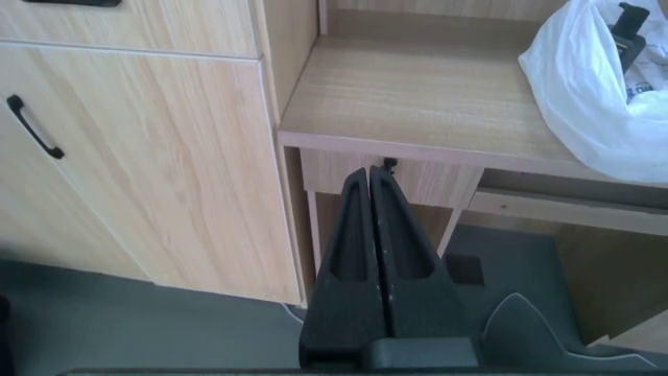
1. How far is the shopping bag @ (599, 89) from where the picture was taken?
424 millimeters
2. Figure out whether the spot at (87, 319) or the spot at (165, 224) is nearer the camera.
the spot at (165, 224)
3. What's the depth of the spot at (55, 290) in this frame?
1011 millimeters
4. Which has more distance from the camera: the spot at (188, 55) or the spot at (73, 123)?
the spot at (73, 123)
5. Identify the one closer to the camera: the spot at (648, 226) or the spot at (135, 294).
the spot at (648, 226)
